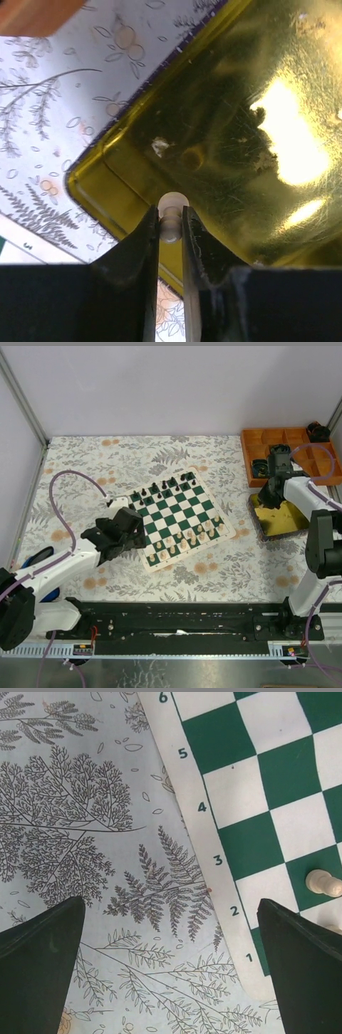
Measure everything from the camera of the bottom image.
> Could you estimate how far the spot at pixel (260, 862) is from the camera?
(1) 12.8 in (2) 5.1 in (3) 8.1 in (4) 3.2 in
(3)
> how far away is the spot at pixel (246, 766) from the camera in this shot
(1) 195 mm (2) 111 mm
(1)
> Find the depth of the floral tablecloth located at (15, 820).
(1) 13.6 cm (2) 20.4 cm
(2)
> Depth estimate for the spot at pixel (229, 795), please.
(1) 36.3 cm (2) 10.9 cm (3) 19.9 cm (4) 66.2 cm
(3)
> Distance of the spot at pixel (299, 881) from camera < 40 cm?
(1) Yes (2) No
(1)
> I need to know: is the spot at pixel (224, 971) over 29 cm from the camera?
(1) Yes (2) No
(2)
